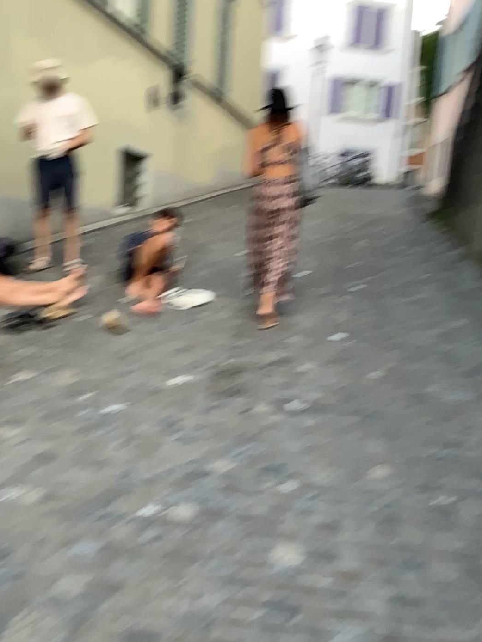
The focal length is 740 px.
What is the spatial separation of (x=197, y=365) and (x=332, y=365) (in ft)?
2.95

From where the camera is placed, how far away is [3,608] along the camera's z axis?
1.95 m

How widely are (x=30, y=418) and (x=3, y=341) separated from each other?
3.67 ft

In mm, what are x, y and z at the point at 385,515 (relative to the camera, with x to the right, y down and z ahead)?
(536, 724, 2726)

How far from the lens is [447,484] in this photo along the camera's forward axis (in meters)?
3.03

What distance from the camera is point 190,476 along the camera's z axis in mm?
2862

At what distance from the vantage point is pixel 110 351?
168 inches

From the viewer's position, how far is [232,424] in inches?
136

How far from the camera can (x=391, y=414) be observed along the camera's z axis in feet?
12.6

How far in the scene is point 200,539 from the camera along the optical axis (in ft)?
7.83

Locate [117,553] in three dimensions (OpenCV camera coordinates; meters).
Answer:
(-0.39, 0.73, 2.27)

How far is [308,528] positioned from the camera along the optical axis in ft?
8.38

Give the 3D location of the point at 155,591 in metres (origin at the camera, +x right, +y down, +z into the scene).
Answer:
(-0.25, 0.78, 2.09)

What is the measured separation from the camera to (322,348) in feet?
16.2
